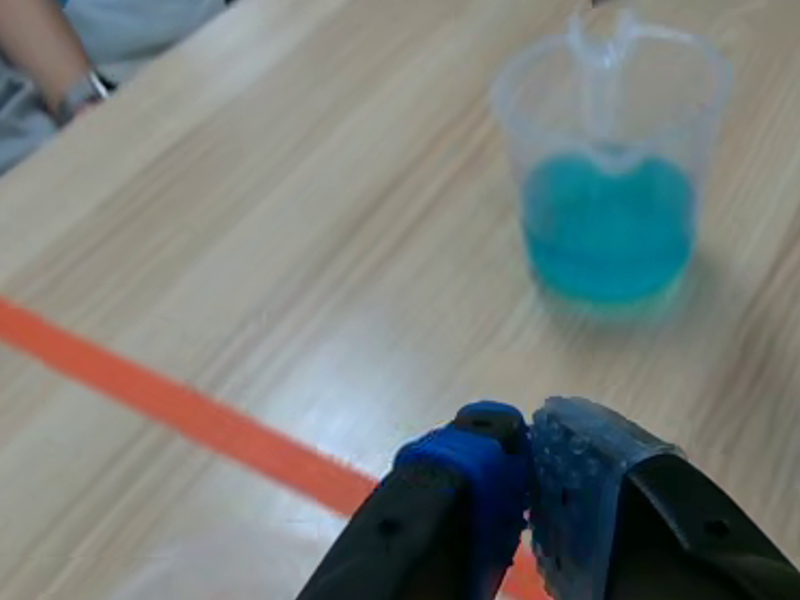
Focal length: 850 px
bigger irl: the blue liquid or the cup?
the cup
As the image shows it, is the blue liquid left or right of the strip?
right
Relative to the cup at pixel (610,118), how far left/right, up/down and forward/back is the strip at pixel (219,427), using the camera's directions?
16.7 cm left, then 13.9 cm down, then 3.3 cm back
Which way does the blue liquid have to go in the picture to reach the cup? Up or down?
up
